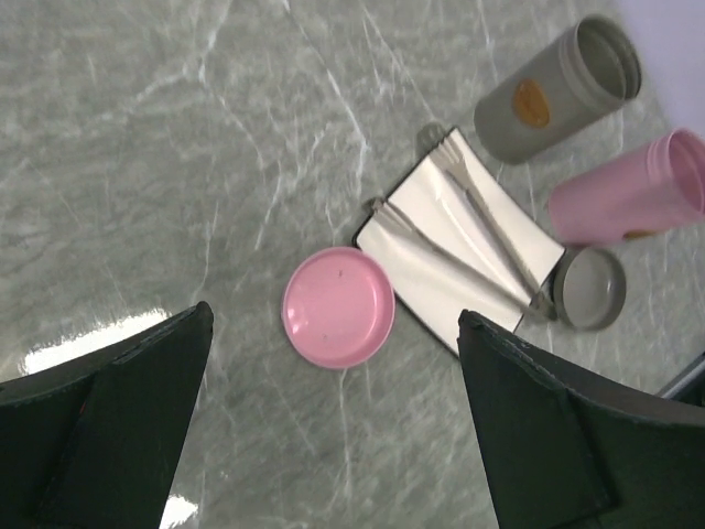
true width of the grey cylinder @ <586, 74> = 9 cm
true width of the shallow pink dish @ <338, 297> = 11 cm
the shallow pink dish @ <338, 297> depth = 42 cm
